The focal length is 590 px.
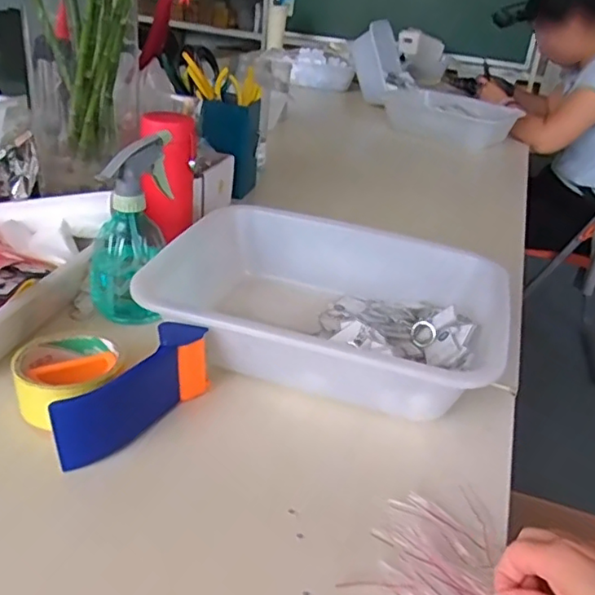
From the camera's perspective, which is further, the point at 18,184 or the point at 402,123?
the point at 402,123

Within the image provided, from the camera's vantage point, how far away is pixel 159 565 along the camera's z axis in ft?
1.26

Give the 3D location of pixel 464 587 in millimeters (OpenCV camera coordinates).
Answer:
(109, 188, 385)

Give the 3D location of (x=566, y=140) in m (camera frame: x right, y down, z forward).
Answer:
(0.725, -0.423, 1.597)

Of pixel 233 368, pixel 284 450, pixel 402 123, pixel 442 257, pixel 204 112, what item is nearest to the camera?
pixel 284 450

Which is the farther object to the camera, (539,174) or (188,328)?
(539,174)

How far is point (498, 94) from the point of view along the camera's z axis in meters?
1.70

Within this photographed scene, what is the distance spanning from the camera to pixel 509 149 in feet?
4.78

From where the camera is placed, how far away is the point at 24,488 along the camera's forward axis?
1.398 feet

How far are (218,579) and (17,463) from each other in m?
0.18

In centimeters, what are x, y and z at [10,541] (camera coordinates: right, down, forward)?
(-18.8, 16.0, 38.8)

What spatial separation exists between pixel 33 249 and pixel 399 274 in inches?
15.82

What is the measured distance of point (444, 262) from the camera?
65.3 centimetres

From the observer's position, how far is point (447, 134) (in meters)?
1.58

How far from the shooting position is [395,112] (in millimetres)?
1626

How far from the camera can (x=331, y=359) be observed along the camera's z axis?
1.572 ft

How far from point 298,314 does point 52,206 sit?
0.28m

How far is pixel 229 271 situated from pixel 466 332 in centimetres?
27.5

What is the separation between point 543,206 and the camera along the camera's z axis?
1726 mm

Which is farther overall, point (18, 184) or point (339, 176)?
point (339, 176)

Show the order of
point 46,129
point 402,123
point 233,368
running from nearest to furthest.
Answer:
point 233,368
point 46,129
point 402,123

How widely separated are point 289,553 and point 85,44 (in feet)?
1.78

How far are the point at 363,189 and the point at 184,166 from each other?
0.98 meters
